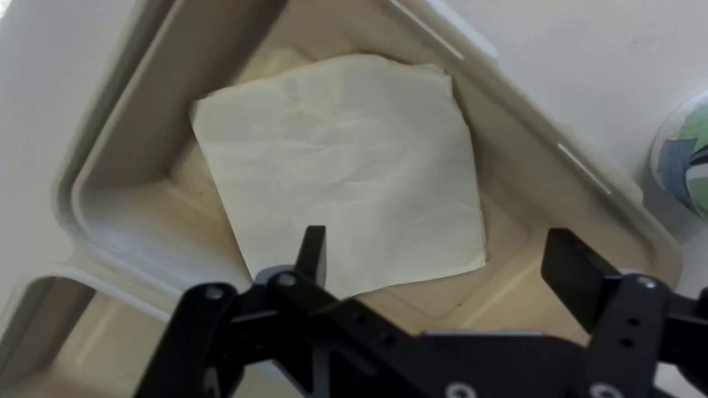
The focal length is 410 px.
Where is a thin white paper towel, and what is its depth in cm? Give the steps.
Position in the image: (335, 142)
Opposite edges: (222, 200), (472, 151)
Span in pixels = √((472 - 222)² + (200 - 151)²) = 255 px
True span ≈ 12.3 cm
Depth = focal length × true span / span in pixels = 410 × 12.3 / 255 = 19.8 cm
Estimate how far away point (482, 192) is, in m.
0.209
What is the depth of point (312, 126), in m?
0.185
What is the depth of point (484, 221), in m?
0.216
